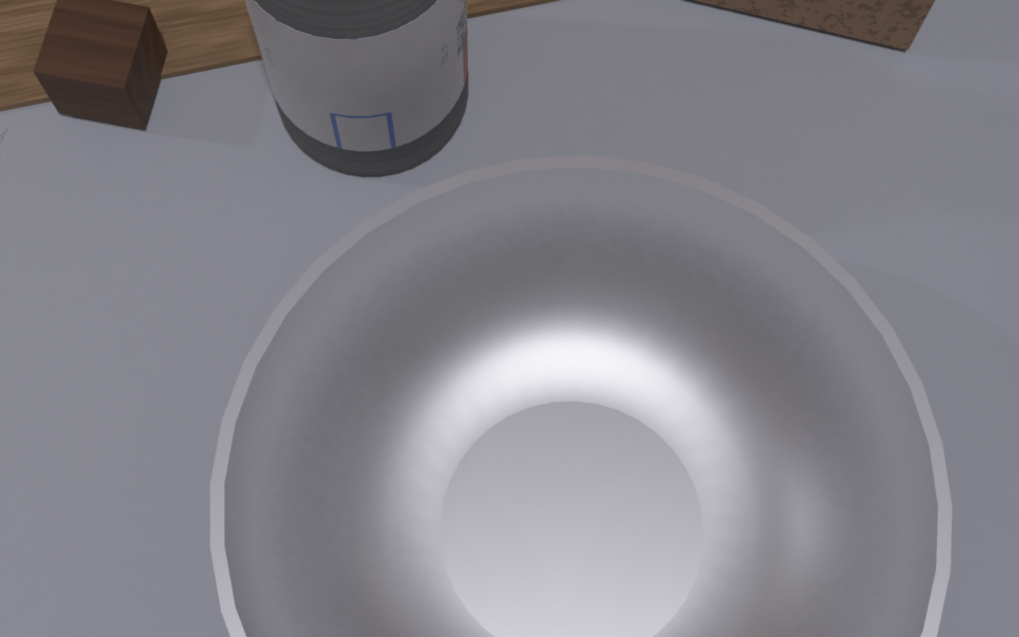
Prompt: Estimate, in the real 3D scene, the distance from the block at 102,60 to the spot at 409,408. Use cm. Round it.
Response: Around 11 centimeters

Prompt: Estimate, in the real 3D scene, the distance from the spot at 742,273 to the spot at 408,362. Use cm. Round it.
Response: Around 8 centimeters

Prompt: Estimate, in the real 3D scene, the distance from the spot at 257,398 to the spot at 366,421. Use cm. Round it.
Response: Around 3 centimeters

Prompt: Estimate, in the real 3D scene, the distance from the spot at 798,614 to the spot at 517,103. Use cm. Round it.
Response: Around 15 centimeters

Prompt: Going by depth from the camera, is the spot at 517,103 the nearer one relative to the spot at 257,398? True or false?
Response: False

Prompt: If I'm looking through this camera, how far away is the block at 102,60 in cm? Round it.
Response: Around 37 centimeters

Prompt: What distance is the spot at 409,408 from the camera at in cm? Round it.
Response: Around 36 centimeters

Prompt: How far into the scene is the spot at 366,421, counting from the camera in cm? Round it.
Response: Around 36 centimeters

